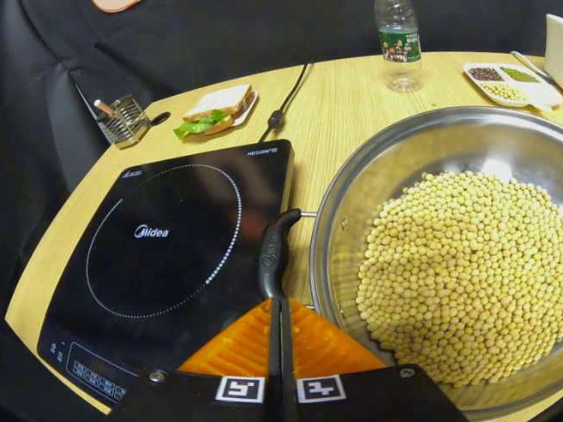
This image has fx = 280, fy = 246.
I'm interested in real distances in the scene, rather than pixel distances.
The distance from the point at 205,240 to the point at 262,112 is 303 mm.
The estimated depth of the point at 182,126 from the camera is 411 mm.
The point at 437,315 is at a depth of 157 mm.
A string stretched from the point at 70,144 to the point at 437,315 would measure 1078 mm.
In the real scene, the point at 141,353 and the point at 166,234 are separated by 123 mm, point to point.
